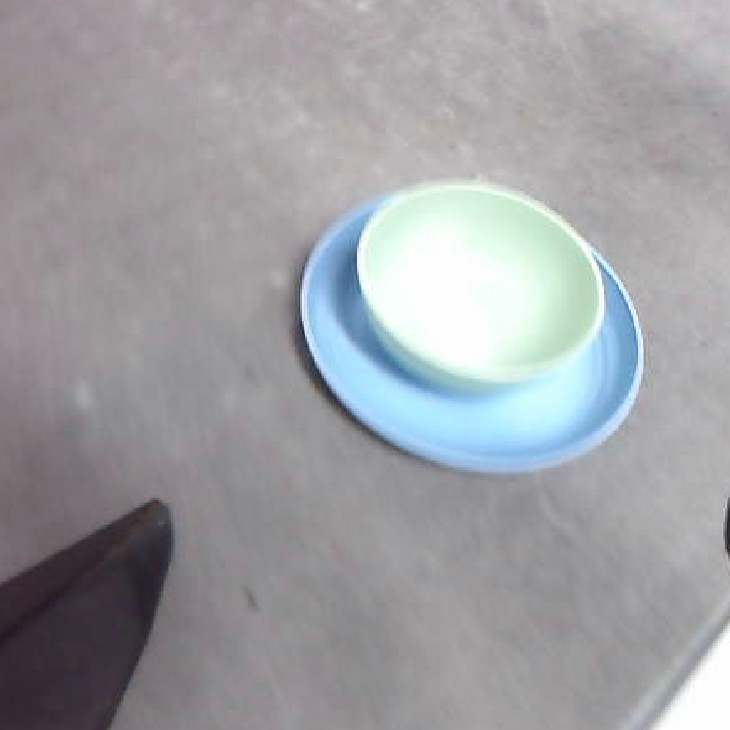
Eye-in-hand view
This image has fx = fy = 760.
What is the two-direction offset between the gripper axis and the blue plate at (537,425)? right by 4.6 centimeters, down by 12.4 centimeters
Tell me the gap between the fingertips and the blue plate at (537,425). 30.3 centimeters
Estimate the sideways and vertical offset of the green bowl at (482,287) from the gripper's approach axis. right by 1.8 centimeters, down by 6.6 centimeters
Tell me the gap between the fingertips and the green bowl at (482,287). 35.3 centimeters
